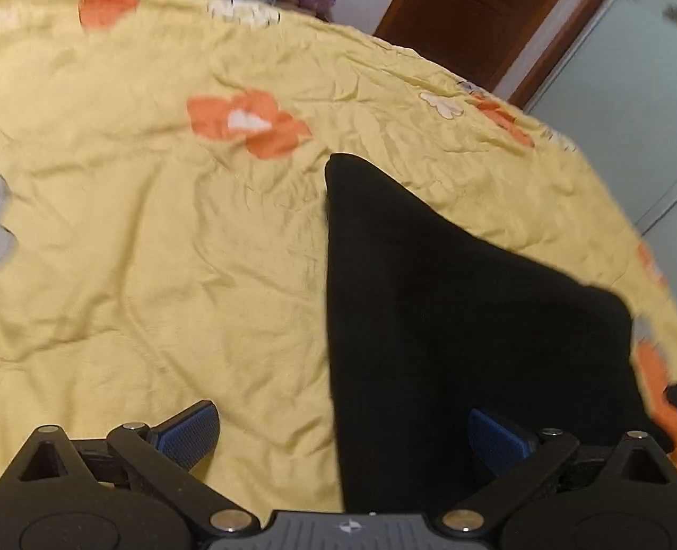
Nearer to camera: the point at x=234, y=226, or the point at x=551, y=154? point at x=234, y=226
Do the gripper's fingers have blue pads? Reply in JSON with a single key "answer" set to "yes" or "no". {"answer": "yes"}
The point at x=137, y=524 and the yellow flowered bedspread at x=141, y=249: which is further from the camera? yellow flowered bedspread at x=141, y=249
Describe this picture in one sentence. A gripper with two blue-padded fingers is held over a piece of black fabric lying on a yellow bedspread with orange and white flowers.
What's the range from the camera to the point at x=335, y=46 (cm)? 45.5
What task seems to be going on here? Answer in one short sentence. The gripper seems to be handling or folding a black cloth on a bed.
